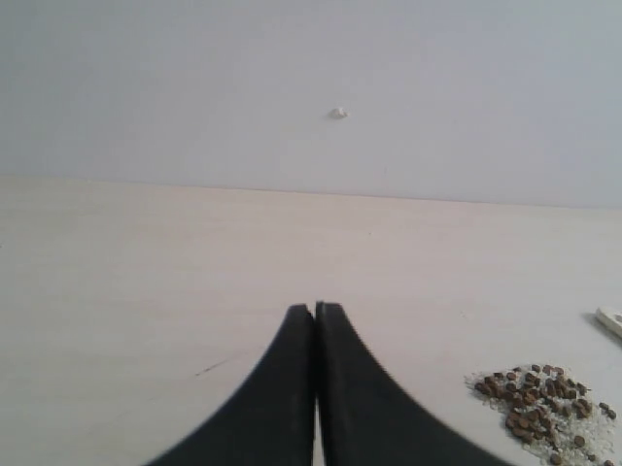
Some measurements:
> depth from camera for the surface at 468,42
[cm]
67.0 cm.
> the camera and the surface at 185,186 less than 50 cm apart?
No.
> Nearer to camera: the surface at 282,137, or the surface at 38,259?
The surface at 38,259.
